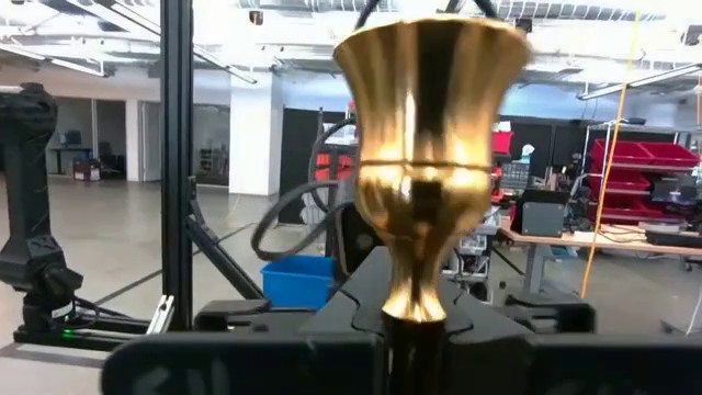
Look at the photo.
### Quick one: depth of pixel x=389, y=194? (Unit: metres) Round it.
It's roughly 0.07 m from the lens.

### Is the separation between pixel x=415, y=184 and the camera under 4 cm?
Nope.

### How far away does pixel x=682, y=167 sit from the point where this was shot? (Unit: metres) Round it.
Close to 4.08 m.

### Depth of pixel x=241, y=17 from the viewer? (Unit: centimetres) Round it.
Around 436 cm.

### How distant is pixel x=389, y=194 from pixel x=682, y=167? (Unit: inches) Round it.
Somewhere around 219 in.

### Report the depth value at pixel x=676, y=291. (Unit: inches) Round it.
About 131 in.

